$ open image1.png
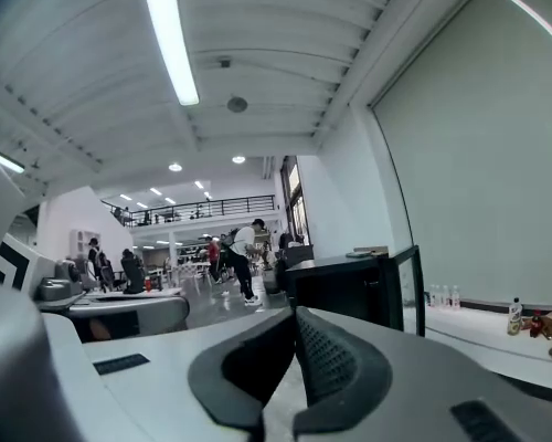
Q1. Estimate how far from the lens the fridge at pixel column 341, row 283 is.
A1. roughly 0.60 metres

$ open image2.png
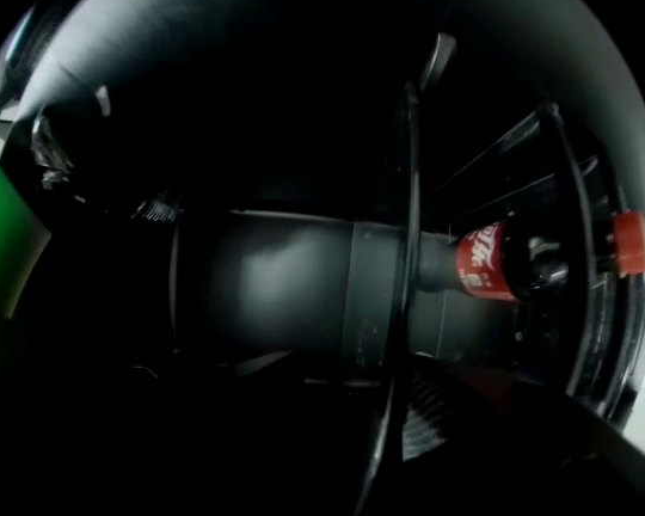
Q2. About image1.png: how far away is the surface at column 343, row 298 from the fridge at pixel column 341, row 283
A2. roughly 0.07 metres

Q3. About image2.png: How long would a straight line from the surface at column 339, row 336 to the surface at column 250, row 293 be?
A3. roughly 0.16 metres

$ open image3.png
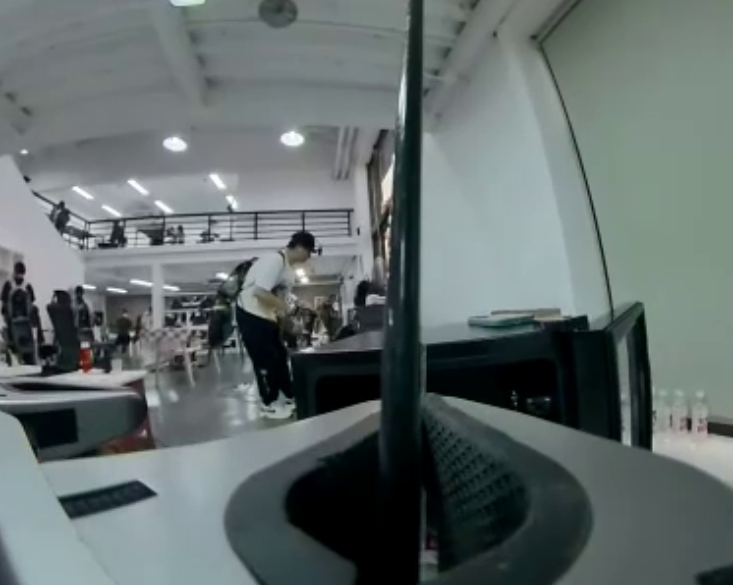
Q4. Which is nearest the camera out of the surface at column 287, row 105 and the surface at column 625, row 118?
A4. the surface at column 625, row 118

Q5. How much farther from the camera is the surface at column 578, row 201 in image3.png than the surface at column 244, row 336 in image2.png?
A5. 0.94 metres

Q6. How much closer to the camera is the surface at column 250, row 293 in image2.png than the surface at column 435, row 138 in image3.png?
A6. 2.27 metres

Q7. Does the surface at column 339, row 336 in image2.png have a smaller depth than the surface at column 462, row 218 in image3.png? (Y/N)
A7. Y

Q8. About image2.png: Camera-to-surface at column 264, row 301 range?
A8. roughly 0.29 metres

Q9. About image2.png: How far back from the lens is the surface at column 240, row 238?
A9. roughly 0.30 metres

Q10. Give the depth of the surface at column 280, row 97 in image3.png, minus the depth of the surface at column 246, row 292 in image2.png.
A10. 1.98 metres

